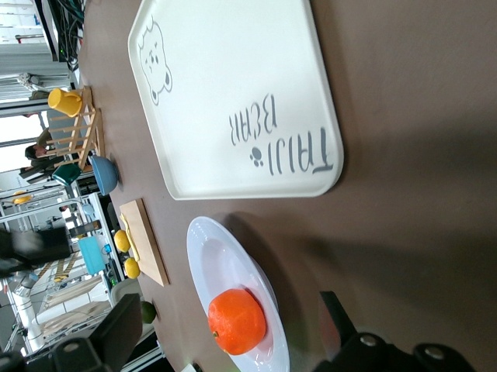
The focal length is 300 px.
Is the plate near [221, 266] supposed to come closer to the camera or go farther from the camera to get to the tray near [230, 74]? closer
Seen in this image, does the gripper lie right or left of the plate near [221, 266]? right
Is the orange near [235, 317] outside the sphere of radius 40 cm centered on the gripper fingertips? nope
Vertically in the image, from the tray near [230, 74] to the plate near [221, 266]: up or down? down
